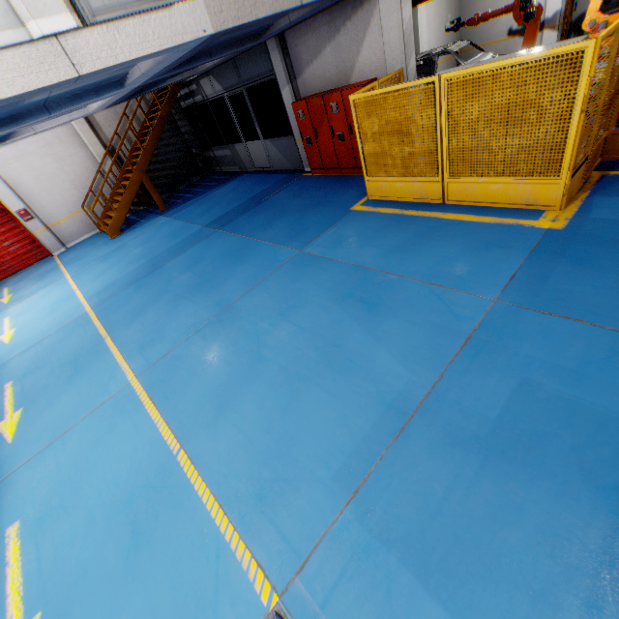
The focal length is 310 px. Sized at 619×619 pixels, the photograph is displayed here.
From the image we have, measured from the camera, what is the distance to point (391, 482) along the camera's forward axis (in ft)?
9.44

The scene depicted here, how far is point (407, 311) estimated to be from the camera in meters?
4.45

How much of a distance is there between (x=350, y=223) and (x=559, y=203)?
3750 millimetres

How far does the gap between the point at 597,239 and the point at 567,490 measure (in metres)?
3.72

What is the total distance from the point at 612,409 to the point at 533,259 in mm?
2402

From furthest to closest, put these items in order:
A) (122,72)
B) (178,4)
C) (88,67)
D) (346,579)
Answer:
(122,72) → (178,4) → (88,67) → (346,579)

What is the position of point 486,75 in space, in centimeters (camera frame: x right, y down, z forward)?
(274, -363, 481)

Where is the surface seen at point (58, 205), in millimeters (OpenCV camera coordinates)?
(-10568, -4378, 13031)

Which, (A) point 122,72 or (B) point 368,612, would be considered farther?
(A) point 122,72

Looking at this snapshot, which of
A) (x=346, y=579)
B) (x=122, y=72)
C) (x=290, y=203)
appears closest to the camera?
(x=346, y=579)

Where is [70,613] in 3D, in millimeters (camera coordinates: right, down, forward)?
(-2218, 2818, 2867)

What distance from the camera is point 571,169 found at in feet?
15.5

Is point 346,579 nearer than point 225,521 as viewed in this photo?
Yes

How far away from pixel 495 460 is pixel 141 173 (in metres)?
14.7

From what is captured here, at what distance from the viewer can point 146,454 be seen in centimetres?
397

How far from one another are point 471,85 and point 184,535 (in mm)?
7202

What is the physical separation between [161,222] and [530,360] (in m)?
12.6

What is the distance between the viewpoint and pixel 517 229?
5.09 meters

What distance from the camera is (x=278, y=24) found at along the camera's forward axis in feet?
25.4

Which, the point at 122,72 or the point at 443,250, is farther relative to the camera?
the point at 122,72

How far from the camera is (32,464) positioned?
4438 millimetres

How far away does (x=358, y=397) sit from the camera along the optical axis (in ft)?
12.0

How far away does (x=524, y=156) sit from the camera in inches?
201
